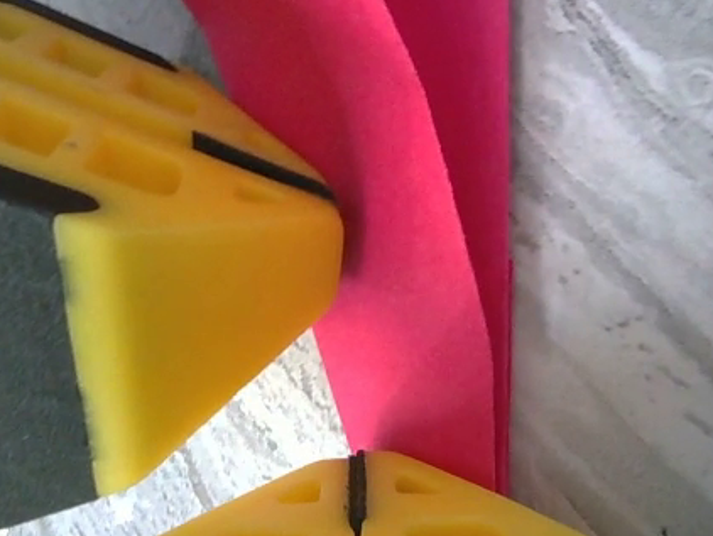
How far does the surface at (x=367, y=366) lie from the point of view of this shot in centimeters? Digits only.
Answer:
9.6
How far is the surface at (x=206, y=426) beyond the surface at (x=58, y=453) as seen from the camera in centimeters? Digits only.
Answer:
6.1
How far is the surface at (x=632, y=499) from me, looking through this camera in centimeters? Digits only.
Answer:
8.0
